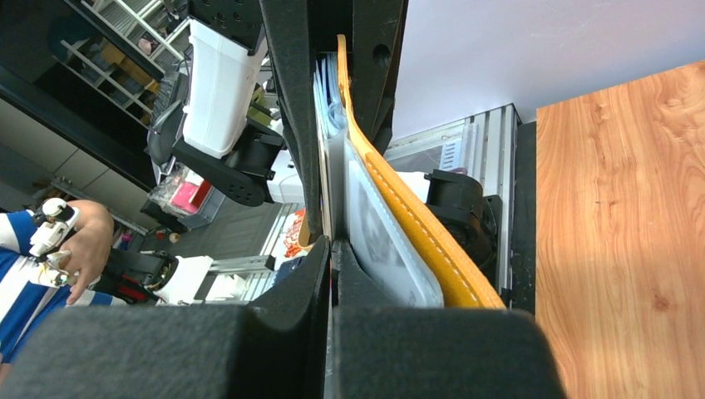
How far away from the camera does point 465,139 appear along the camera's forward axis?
0.666 m

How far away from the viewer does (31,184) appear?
3559 millimetres

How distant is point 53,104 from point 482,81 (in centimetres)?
404.6

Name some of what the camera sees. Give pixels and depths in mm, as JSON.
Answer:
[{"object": "credit cards", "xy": [377, 225], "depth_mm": 103}]

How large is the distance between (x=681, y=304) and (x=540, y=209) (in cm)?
18.1

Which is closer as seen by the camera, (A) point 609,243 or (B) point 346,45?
(B) point 346,45

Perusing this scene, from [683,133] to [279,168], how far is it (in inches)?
19.55

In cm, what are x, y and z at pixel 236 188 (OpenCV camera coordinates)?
(-13.6, -1.1, 43.3)

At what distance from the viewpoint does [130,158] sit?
378.0cm

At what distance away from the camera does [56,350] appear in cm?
3.1

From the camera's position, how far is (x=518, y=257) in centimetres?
48.3

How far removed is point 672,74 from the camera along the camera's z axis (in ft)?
1.606

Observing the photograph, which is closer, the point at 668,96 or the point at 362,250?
the point at 362,250

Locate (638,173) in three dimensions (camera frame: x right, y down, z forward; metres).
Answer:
(0.358, -0.030, 0.439)

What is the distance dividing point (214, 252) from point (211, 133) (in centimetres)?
285.6

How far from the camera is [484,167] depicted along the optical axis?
602 mm

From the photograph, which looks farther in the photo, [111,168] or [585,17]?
[111,168]

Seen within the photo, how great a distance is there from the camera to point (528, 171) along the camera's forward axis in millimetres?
555
